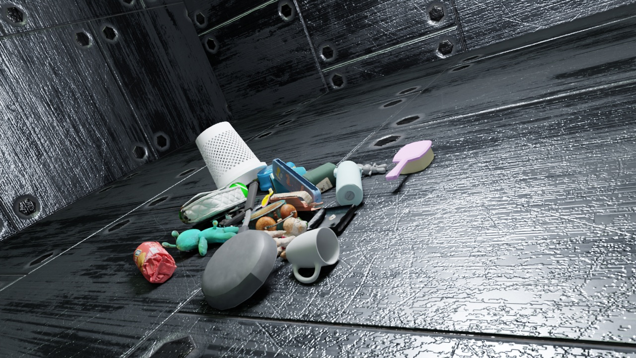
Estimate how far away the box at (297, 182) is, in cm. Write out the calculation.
Edge pixels: (272, 166), (322, 203)
Physical size across the line of sight: about 16.7 cm
Size in the image = sqrt((322 - 272)^2 + (203 - 166)^2) = 62 px
Focal length: about 460 px
Distance from the camera = focal length * physical size / size in the image = 460 * 16.7 / 62 = 123.9 cm
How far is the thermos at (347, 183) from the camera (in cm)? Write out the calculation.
Edge pixels: (346, 160), (350, 204)
Physical size across the line of sight: about 11.5 cm
Size in the image = sqrt((350 - 346)^2 + (204 - 160)^2) = 44 px
Distance from the camera = focal length * physical size / size in the image = 460 * 11.5 / 44 = 120.2 cm
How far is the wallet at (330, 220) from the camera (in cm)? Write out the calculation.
Edge pixels: (308, 222), (352, 218)
Physical size across the line of sight: about 9.9 cm
Size in the image = sqrt((352 - 308)^2 + (222 - 218)^2) = 44 px
Distance from the camera = focal length * physical size / size in the image = 460 * 9.9 / 44 = 103.5 cm
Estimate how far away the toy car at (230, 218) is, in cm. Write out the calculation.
Edge pixels: (218, 224), (245, 214)
Physical size across the line of sight: about 7.9 cm
Size in the image = sqrt((245 - 218)^2 + (224 - 214)^2) = 29 px
Distance from the camera = focal length * physical size / size in the image = 460 * 7.9 / 29 = 125.3 cm
